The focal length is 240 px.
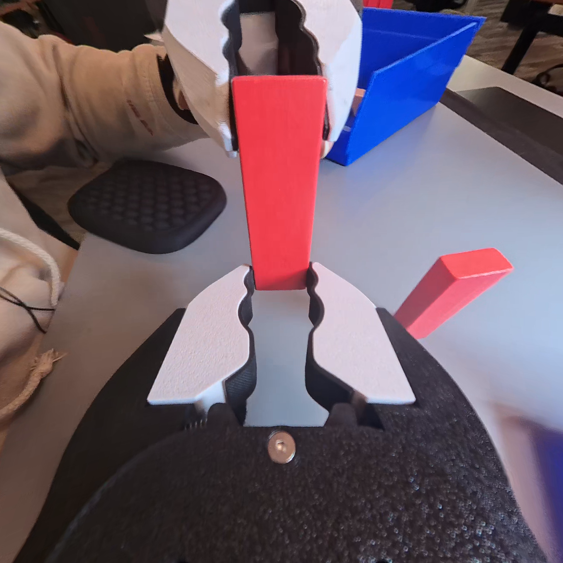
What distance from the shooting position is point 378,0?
57.1 cm

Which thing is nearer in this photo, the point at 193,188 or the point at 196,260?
the point at 196,260

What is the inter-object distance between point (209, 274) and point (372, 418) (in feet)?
0.647

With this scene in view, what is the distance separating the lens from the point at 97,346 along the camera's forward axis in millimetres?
193

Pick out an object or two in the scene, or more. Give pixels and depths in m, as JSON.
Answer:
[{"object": "dark padded chair seat", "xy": [146, 207], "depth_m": 0.261}, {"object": "table", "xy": [396, 213], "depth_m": 0.265}, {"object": "blue bin", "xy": [396, 91], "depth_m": 0.281}, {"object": "long red block", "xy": [278, 182], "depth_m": 0.091}]

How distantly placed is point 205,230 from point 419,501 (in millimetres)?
265

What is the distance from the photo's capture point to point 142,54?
0.748 feet

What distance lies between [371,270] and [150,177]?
28.5cm

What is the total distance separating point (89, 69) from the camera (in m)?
0.246

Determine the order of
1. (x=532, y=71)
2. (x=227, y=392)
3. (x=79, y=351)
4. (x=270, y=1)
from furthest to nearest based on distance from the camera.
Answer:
(x=532, y=71) > (x=79, y=351) > (x=270, y=1) > (x=227, y=392)

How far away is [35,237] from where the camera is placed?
23.9 centimetres

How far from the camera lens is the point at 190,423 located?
0.061 m

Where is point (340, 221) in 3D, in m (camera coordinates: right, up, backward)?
(0.066, 0.066, -0.262)

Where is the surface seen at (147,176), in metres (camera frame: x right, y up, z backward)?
(-0.168, 0.132, -0.296)

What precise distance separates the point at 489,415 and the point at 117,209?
1.227ft

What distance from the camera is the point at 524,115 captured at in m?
0.379

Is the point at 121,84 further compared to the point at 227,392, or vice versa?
the point at 121,84

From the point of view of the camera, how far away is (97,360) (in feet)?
0.611
